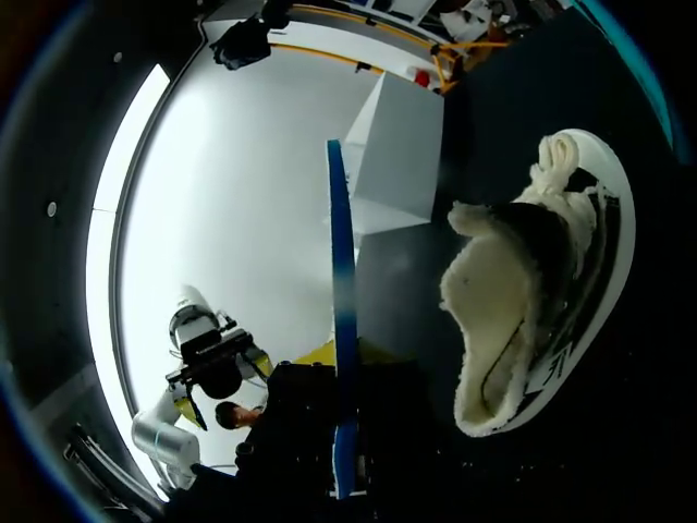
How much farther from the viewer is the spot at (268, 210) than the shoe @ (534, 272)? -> 1.42 m.
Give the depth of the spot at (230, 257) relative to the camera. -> 1.45 m.
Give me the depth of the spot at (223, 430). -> 1.32 m.
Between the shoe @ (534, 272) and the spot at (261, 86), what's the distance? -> 2.06 m.
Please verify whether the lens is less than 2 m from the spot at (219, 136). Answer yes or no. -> Yes.
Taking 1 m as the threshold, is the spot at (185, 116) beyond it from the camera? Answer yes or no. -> Yes.
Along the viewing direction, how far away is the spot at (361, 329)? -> 0.57 m.
